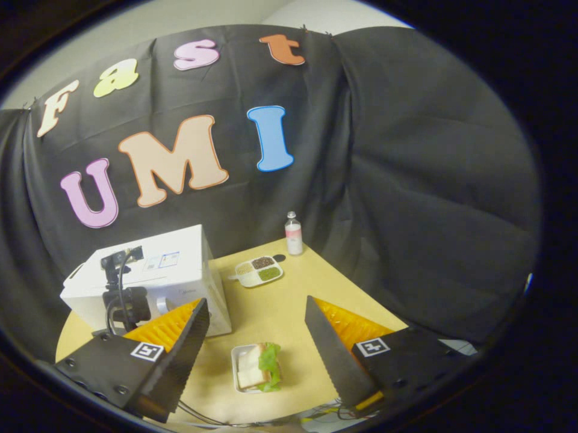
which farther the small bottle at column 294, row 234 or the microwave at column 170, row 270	the small bottle
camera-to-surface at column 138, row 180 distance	51.5 cm
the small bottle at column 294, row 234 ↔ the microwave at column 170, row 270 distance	45.3 cm
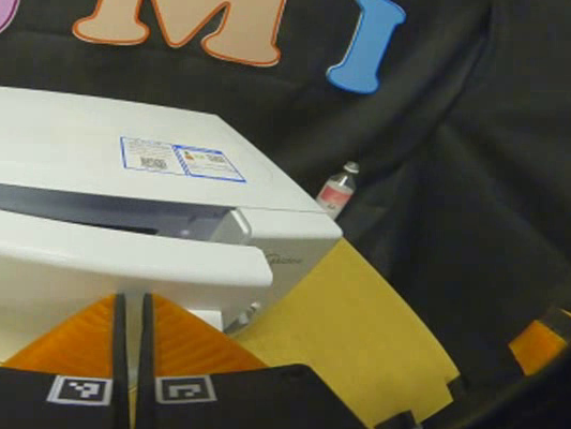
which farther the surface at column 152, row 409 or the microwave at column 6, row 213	the microwave at column 6, row 213
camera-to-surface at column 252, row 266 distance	16.5 cm
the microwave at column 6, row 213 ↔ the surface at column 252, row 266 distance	11.8 cm
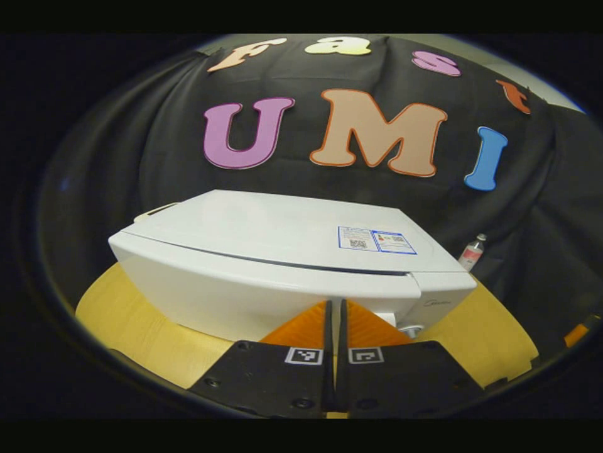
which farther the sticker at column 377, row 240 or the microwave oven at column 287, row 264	the sticker
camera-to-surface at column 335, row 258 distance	16.9 cm
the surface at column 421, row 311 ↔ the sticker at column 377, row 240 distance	9.9 cm
